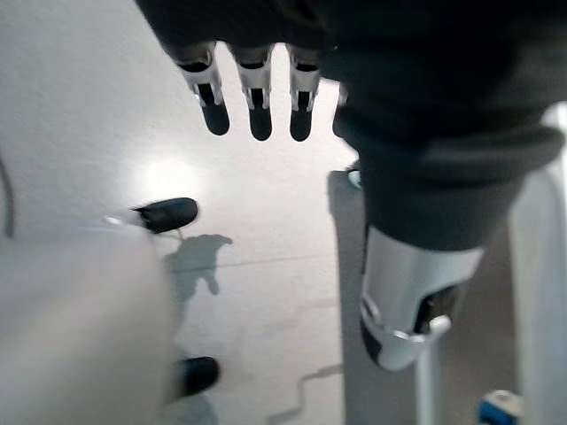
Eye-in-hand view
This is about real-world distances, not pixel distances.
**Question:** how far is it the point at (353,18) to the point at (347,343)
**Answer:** 67.3 centimetres.

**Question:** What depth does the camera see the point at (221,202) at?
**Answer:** 65.9 centimetres.

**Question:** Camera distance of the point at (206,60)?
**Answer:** 12.0 centimetres.

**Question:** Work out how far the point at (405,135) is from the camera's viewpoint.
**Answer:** 8.7 centimetres.

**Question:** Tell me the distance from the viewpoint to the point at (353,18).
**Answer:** 6.7 centimetres.

